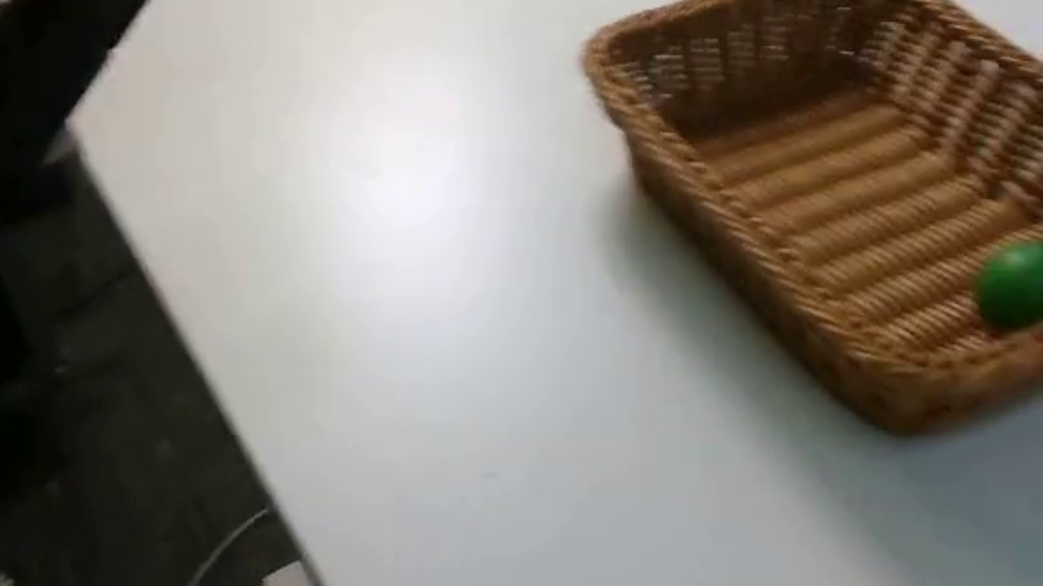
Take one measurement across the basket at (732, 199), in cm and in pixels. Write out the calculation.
True size ≈ 18.5 cm
Opposite edges: (734, 285), (1006, 39)
Size in pixels = √((1006 - 734)² + (285 - 39)²) = 367 px
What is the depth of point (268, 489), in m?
0.483
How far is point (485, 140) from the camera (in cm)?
64.1
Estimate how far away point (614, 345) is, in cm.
52.7
